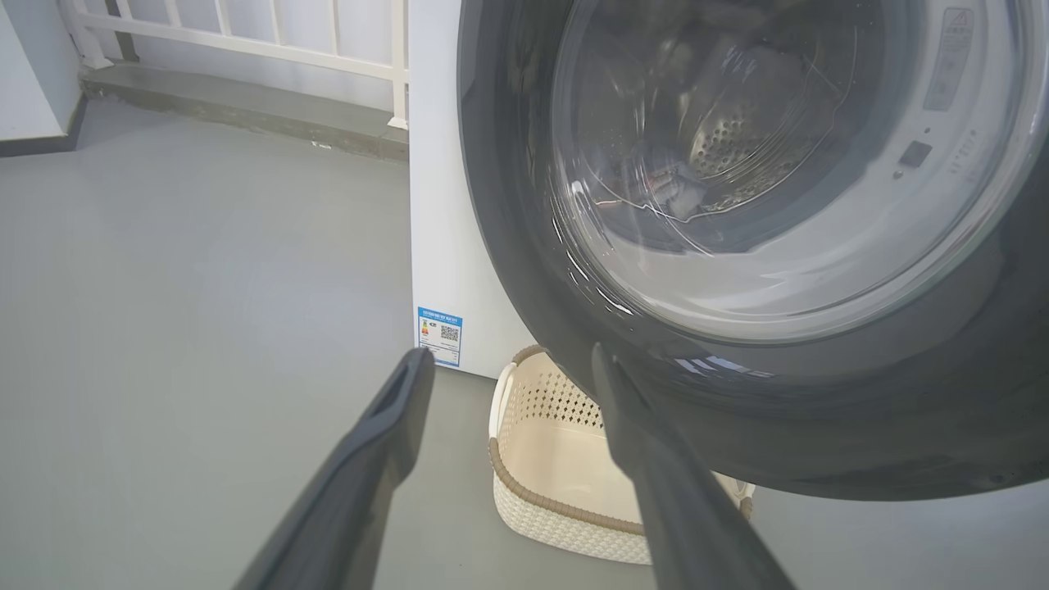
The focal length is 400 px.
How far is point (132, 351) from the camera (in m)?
0.562
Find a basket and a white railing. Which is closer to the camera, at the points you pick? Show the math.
Basket: at (558, 460), depth: about 54.6 cm
White railing: at (246, 40), depth: about 107.1 cm
Compare the depths: 54.6 < 107.1
Answer: basket
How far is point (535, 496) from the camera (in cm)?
36.5
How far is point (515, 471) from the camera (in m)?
0.517
